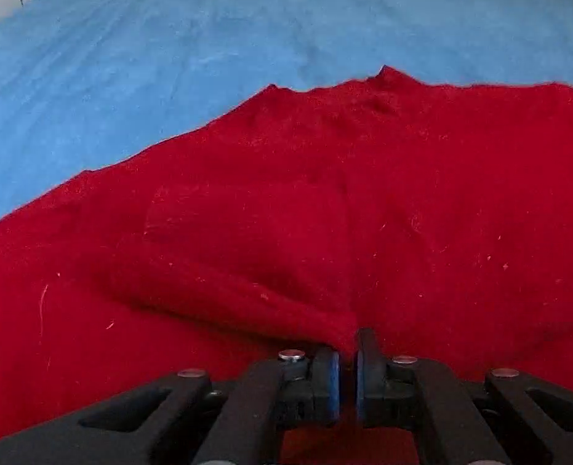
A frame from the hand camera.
depth reading for the blue bedsheet near x=171, y=55:
44.9 cm.
depth at the point at x=309, y=85:
34.1 cm.
the red sleeve near x=246, y=290 depth from viewpoint:
16.6 cm.
the point at x=449, y=174 distance to camera:
21.6 cm.
depth of the point at x=308, y=171:
23.8 cm.
the point at x=75, y=26 camera distance:
67.0 cm.
